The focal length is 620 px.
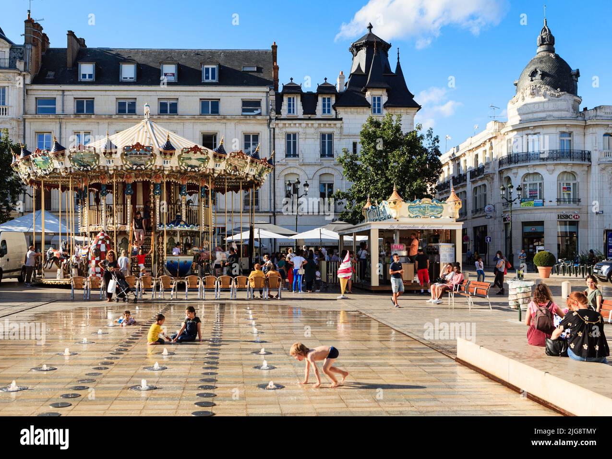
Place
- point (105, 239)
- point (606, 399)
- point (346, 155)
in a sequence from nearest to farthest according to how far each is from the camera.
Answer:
point (606, 399) < point (105, 239) < point (346, 155)

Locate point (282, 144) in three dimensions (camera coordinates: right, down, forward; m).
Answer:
(-1.68, -6.22, 45.10)

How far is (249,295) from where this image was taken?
21648 mm

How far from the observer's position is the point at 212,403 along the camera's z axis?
7227 mm

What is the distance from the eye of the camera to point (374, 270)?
23.8 metres

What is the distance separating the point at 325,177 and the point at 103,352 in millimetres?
35797

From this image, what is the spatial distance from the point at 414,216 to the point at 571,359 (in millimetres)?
15361

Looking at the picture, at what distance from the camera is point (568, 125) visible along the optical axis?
151 feet

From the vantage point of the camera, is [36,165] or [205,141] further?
[205,141]

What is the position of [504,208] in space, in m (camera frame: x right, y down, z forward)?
(15.84, -1.67, 49.35)

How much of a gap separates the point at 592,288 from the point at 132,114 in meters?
36.7

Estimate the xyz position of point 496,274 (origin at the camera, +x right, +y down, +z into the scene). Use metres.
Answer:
(7.45, 1.76, 24.21)

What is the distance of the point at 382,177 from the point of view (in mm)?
38827

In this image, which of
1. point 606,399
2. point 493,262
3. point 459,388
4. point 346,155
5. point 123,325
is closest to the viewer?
point 606,399

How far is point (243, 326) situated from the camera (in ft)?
45.9

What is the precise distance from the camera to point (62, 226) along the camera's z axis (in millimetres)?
31794

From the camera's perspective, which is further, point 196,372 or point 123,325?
point 123,325

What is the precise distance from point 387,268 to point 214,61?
1102 inches

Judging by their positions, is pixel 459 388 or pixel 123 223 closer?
pixel 459 388

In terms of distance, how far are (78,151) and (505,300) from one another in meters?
16.4

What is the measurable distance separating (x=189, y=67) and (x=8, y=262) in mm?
22758

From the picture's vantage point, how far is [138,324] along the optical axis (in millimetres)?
14225

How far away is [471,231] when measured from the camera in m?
57.7
